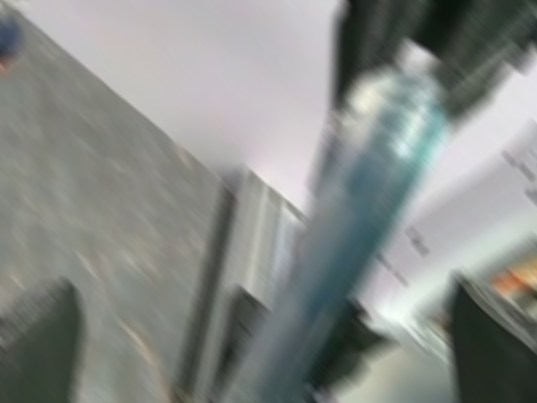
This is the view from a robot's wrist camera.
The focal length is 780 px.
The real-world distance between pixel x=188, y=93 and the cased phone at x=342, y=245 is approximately 73.2 cm.
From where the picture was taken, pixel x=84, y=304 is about 60.3 cm away.
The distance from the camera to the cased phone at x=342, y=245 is 13.1 cm.
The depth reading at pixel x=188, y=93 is 84.6 cm.
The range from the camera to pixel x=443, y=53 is 21.9 cm.
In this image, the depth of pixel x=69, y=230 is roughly 64.3 cm.
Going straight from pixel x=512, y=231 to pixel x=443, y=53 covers 34.4 cm.
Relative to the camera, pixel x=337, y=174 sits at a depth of 13.3 cm.
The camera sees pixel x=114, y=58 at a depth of 81.4 cm.
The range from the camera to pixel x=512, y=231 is 53.6 cm.
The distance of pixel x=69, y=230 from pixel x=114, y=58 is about 24.3 cm.
